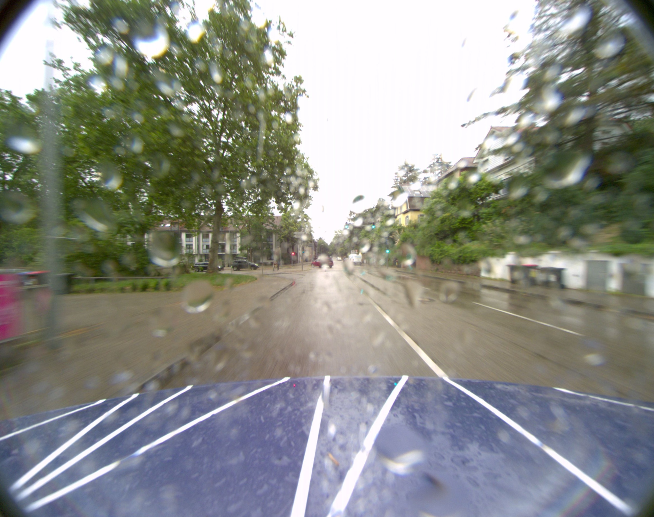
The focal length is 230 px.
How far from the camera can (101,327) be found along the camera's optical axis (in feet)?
17.3

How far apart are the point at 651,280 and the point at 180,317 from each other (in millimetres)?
14887

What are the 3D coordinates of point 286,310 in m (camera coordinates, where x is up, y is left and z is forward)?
(-1.65, 1.28, 7.34)

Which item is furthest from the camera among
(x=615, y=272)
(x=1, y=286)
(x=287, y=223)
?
(x=287, y=223)

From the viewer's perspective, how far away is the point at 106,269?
14152 mm

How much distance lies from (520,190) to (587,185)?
12.5ft

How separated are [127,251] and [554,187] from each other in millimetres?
24776

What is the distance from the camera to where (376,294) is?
9.64 meters

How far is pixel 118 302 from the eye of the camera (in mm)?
8475

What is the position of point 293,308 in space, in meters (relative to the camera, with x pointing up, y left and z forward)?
(-1.64, 1.10, 7.60)

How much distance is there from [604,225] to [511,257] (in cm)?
623

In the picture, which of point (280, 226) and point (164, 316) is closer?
point (164, 316)

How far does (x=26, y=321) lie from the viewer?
3.79 metres

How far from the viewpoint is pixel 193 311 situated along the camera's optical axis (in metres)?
6.93

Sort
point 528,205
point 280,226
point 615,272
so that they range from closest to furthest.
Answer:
point 615,272 < point 528,205 < point 280,226

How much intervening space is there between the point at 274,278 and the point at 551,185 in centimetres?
1786

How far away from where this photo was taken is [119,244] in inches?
577

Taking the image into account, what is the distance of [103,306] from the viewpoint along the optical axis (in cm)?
786

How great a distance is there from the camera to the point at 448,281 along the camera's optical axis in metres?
15.5

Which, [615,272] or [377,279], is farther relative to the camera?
[377,279]

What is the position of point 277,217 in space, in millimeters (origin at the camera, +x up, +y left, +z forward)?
(11095, 13337, 62248)

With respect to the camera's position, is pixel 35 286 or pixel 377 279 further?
pixel 377 279

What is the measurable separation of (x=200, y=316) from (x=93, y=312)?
11.4 ft
